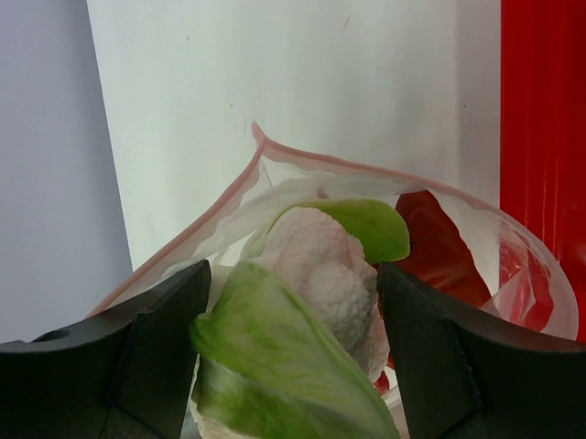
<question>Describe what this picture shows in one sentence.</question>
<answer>Two dark gripper fingers are around a bumpy whitish item with green leaf-like parts at an open, translucent white bag on a pale surface, with a bright red area along the right side.</answer>
<question>depth from camera for the spot at (84, 371)
Report lengths in metres. Return JSON.</question>
<answer>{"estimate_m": 0.063}</answer>
<question>Under 1 metre from the camera, the spot at (36, 142)? Return JSON.</question>
<answer>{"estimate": true}</answer>
<question>Identify the one closer to the camera: the spot at (258, 120) or the spot at (13, 257). Return JSON.</question>
<answer>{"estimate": "spot at (258, 120)"}</answer>
<question>Distance of the narrow pink-red zipper strip seen at (244, 179) from the lens, in metres? Return JSON.</question>
<answer>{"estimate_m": 0.414}</answer>
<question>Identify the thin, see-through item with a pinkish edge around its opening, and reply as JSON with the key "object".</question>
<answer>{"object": "bag"}</answer>
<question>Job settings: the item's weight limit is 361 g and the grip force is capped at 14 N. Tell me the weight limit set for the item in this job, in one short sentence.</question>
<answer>The weight limit is 361 g.</answer>
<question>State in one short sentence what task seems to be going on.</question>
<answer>The gripper seems to be putting a vegetable-like item into a bag or taking it out.</answer>
